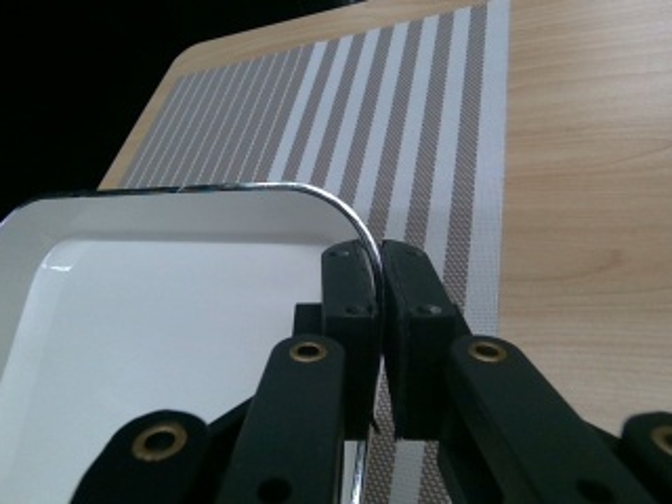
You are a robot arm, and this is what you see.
Tell me how far into the scene the tray located at <150, 305> sits, measured from the camera.
A: 3.6 in B: 10.6 in C: 6.1 in D: 18.4 in
C
Give me the depth of the surface at <643, 376>.
A: 13.1 in B: 3.3 in C: 6.6 in
C
In this picture, how far from the camera is the surface at <582, 150>?
A: 4.4 in B: 18.3 in C: 2.1 in D: 9.0 in
D
Q: distance between the tray located at <150, 305> and the surface at <631, 68>?
A: 6.7 in B: 16.2 in C: 25.1 in D: 10.4 in
D
